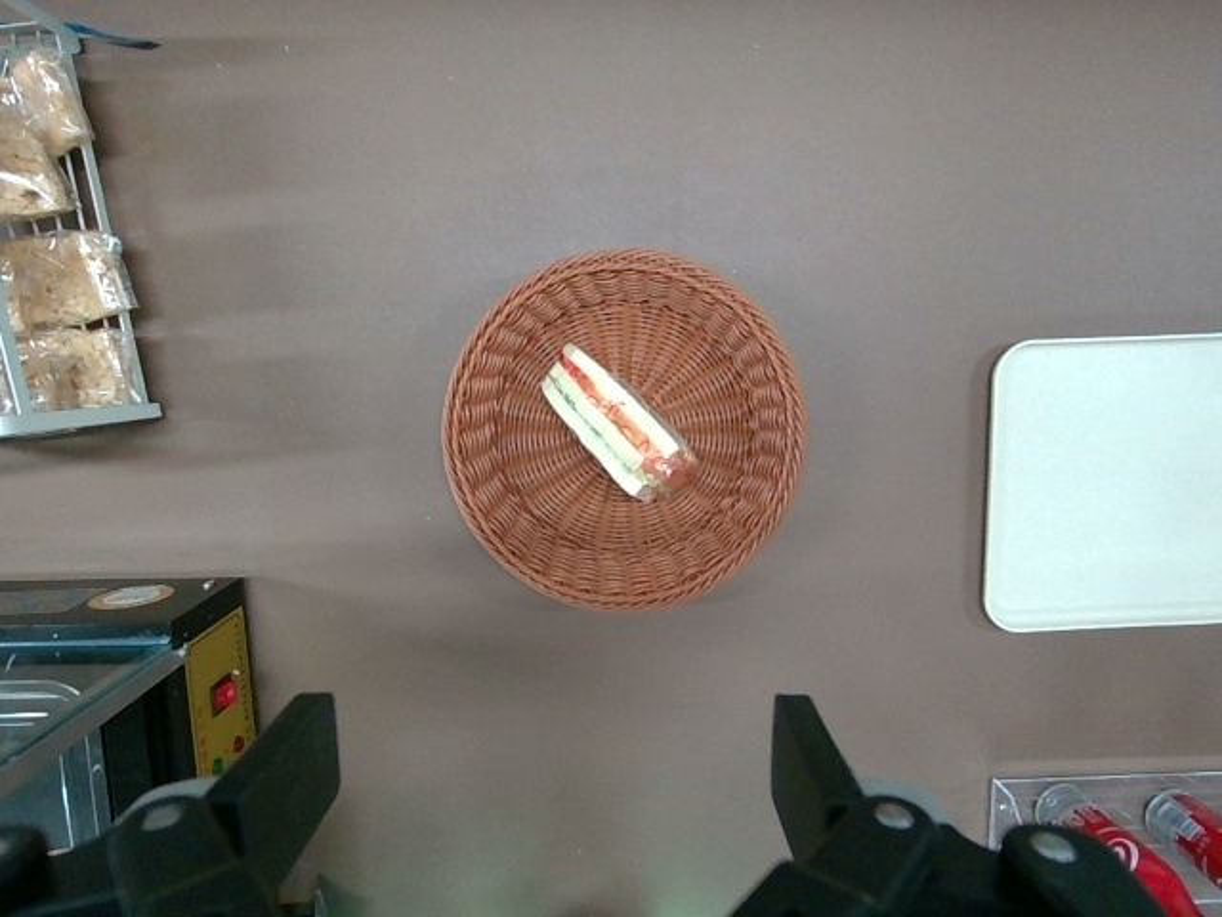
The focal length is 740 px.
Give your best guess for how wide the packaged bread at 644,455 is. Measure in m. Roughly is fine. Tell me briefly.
Close to 0.05 m.
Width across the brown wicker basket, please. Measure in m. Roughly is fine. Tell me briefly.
Around 0.27 m across.
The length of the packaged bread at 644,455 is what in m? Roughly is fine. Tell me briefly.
0.13 m, roughly.
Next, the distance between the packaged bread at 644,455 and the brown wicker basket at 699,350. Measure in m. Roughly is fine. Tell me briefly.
~0.11 m
